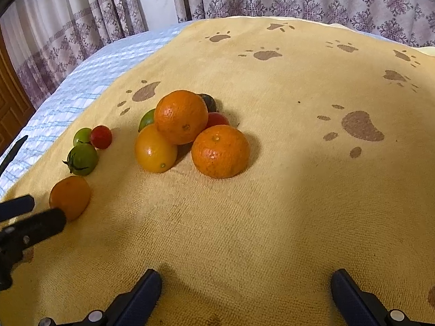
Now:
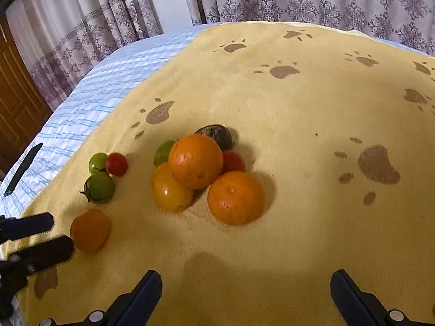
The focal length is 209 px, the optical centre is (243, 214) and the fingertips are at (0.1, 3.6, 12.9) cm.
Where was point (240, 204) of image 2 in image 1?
[225, 152]
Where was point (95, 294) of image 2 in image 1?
[72, 262]
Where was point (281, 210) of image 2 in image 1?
[266, 164]
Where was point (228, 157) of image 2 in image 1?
[213, 118]
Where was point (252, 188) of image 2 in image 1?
[237, 137]
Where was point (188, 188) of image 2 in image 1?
[173, 145]
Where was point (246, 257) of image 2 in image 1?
[231, 210]
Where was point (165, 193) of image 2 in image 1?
[149, 153]
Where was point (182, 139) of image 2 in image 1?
[169, 94]
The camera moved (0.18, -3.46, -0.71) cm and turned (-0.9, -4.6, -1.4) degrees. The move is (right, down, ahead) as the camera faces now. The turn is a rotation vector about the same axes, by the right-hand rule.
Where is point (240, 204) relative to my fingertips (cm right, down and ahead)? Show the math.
Match in image 1: (225, 152)
Lens distortion: small
With the camera's turn undone = (225, 152) rotated by (0.9, 4.6, 1.4) degrees = (243, 148)
Shift in y = 148 - 204 = -56 px
Pixels from centre = 148 - 214 = -66 px
Depth = (focal length * move down - pixels from centre * move ahead) / shift = (209 * (-3.46) - (-66) * (-0.71)) / (-56) = (-723.14 - 46.86) / (-56) = -770 / (-56) = 13.8 cm
Right of the camera = (x - centre x) * depth / focal length = (240 - 243) * 13.8 / 209 = -0.2 cm
Down from the camera = (y - centre y) * depth / focal length = (204 - 214) * 13.8 / 209 = -0.7 cm
From the fingertips = (right, down, depth) - fingertips = (-0.2, -0.7, 13.8) - (0.1, 3.6, 12.9) = (-0.3, -4.3, 0.9) cm
Between the fingers? no
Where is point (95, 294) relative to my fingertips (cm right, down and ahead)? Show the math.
Match in image 1: (72, 262)
Lens distortion: too large to triangulate
Estimated depth ~ 13.2 cm
Right of the camera ~ -12.3 cm
Down from the camera ~ 6.7 cm
From the fingertips = (right, down, depth) - fingertips = (-12.3, 6.7, 13.2) - (0.1, 3.6, 12.9) = (-12.4, 3.1, 0.3) cm
Between the fingers? no
